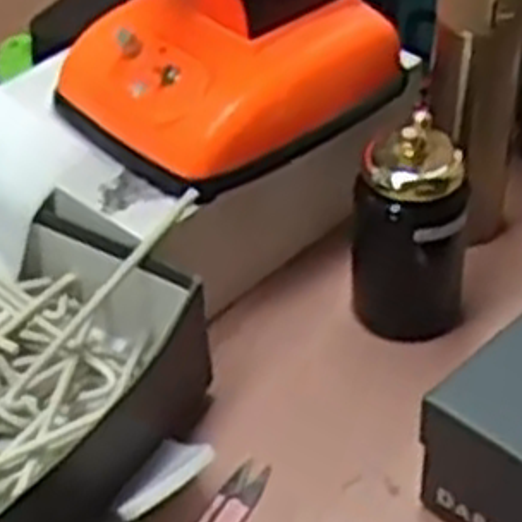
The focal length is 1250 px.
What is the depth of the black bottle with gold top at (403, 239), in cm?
87.5
